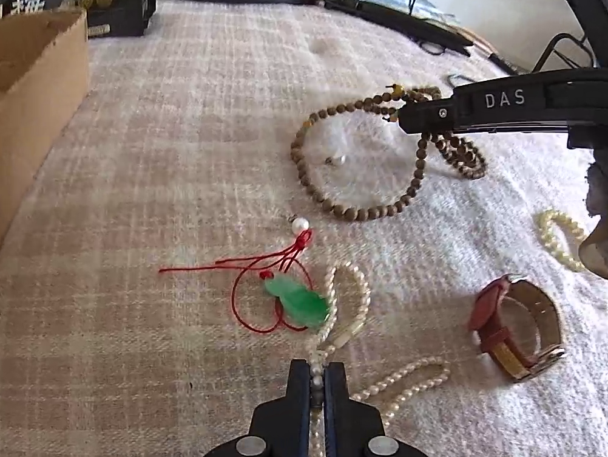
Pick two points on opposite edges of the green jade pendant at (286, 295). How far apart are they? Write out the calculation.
True size ≈ 3.2 cm
Endpoints: (262, 280), (325, 320)
Apparent size = sqrt((325 - 262)^2 + (320 - 280)^2) = 75 px
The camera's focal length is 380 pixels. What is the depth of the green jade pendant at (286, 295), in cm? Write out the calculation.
Distance = focal length * true size / apparent size = 380 * 3.2 / 75 = 16.2 cm
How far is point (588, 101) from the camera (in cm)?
9.3
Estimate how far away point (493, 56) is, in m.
0.464
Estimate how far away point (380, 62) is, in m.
0.332
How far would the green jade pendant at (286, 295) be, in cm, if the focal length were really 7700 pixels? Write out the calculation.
Distance = focal length * true size / apparent size = 7700 * 3.2 / 75 = 328.5 cm
